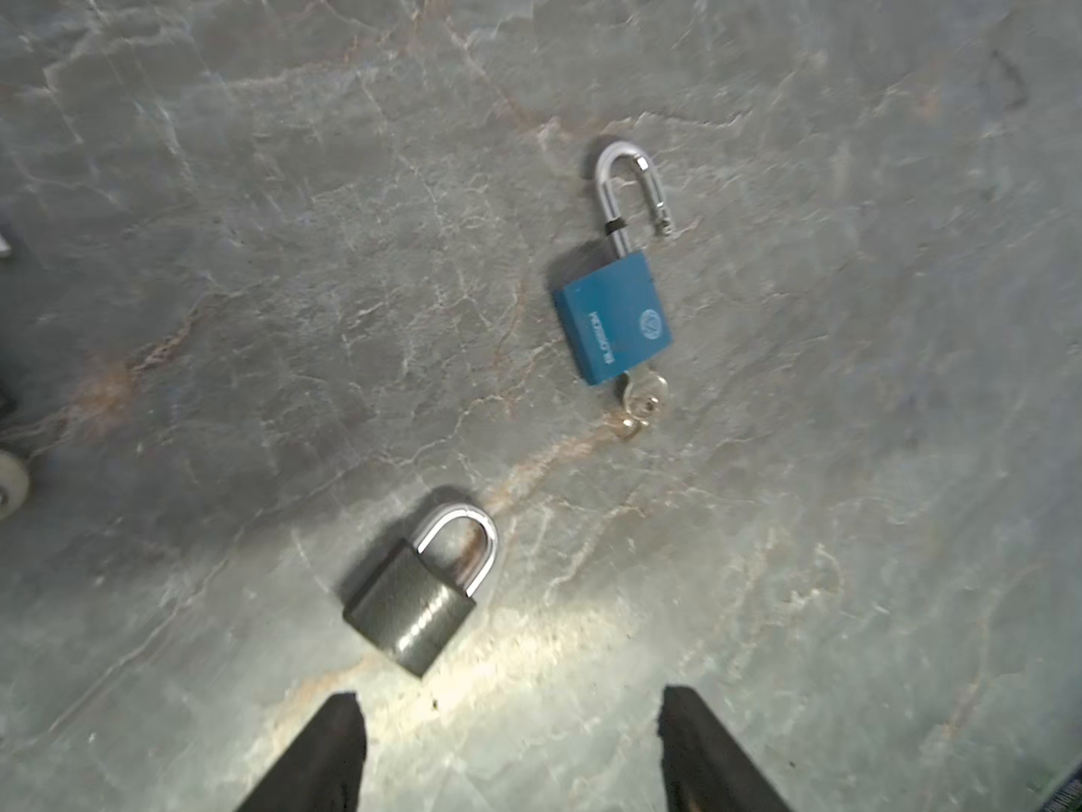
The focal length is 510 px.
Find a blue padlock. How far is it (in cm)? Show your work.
Pixel: (612, 316)
Opposite edges: (612, 378), (613, 142)
Apparent span = √((613 - 612)² + (378 - 142)²) = 236 px
Actual span ≈ 8.1 cm
Depth = focal length · actual span / apparent span = 510 · 8.1 / 236 = 17.5 cm
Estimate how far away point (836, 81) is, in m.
0.238
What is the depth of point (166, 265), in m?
0.140
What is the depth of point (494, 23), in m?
0.174
